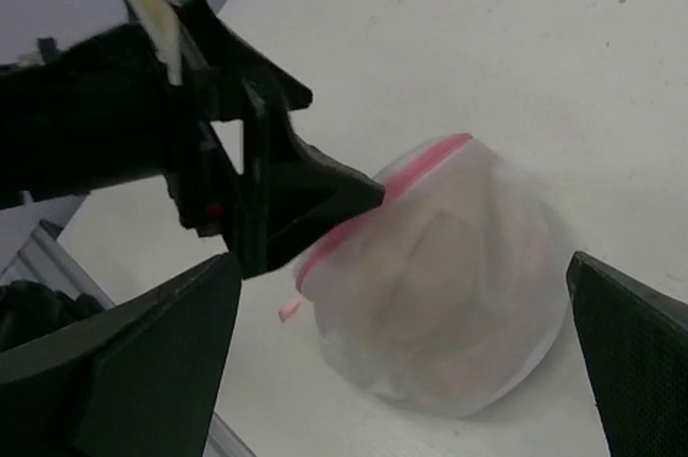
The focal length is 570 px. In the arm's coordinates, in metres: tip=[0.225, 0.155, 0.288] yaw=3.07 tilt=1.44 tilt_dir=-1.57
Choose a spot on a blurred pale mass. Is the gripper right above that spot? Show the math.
Blurred pale mass: pixel (474, 255)
Where the gripper would land: (612, 404)
Gap right in the picture ≈ -0.051 m
Gap up in the picture ≈ 0.077 m
Picture right, in the arm's axes = (cos(yaw), sin(yaw)) = (cos(3.07), sin(3.07)) = (-0.997, 0.072)
Picture up, in the arm's axes = (-sin(yaw), cos(yaw)) = (-0.072, -0.997)
Move = gap right × picture right + gap up × picture up = -0.051 × (-0.997, 0.072) + 0.077 × (-0.072, -0.997) = (0.045, -0.080) m
New position = tip + move = (0.225, 0.155) + (0.045, -0.080) = (0.270, 0.075) m
Distance to move = √(0.045² + (-0.080)²) = 0.092 m
Lined up (within 0.02 m)? 0.092 ≥ 0.02, so no
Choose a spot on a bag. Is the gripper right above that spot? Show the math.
Bag: pixel (438, 298)
Where the gripper would land: (612, 404)
Gap right in the picture ≈ -0.073 m
Gap up in the picture ≈ 0.051 m
Picture right, in the arm's axes = (cos(yaw), sin(yaw)) = (cos(3.07), sin(3.07)) = (-0.997, 0.072)
Picture up, in the arm's axes = (-sin(yaw), cos(yaw)) = (-0.072, -0.997)
Move = gap right × picture right + gap up × picture up = -0.073 × (-0.997, 0.072) + 0.051 × (-0.072, -0.997) = (0.069, -0.056) m
New position = tip + move = (0.225, 0.155) + (0.069, -0.056) = (0.294, 0.099) m
Distance to move = √(0.069² + (-0.056)²) = 0.089 m
Lined up (within 0.02 m)? 0.089 ≥ 0.02, so no
